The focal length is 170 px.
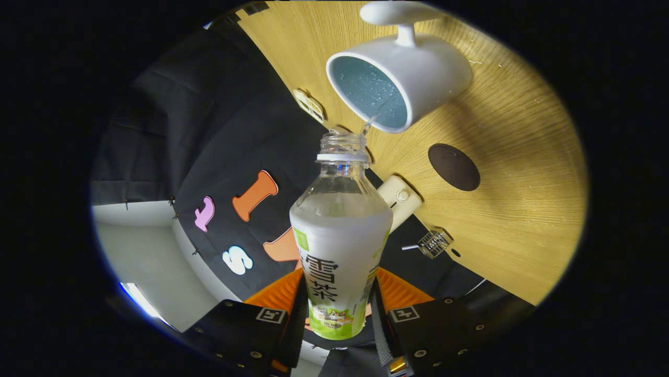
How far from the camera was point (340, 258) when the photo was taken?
82 millimetres

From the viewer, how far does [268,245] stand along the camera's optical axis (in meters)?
0.777

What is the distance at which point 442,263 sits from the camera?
2.197ft

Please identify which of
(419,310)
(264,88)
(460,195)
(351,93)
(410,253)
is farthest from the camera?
(264,88)

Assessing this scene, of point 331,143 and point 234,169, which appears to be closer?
point 331,143

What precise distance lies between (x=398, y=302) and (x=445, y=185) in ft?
0.862

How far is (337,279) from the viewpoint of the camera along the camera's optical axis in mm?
88

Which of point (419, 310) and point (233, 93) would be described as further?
point (233, 93)

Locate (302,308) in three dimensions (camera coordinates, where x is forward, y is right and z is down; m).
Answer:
(0.088, -0.024, 0.086)

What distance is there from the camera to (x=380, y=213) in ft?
0.276

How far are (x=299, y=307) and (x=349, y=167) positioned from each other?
0.100 metres

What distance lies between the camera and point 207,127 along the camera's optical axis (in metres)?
0.867

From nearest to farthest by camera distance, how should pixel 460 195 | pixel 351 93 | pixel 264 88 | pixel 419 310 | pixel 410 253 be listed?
pixel 419 310 < pixel 351 93 < pixel 460 195 < pixel 410 253 < pixel 264 88

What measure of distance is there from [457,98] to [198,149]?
55.52 inches

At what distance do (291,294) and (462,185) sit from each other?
0.885 ft

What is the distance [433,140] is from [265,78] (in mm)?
1210

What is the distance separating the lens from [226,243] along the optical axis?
0.850 meters

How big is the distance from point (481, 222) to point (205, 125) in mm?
1528

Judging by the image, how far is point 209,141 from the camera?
2.851 feet

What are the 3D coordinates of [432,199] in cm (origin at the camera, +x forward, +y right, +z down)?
(37.2, 22.5, 1.2)

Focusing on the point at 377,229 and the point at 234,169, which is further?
the point at 234,169

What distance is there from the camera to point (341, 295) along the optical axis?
0.093 meters

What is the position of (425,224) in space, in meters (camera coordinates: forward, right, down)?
(0.603, 0.336, 0.132)
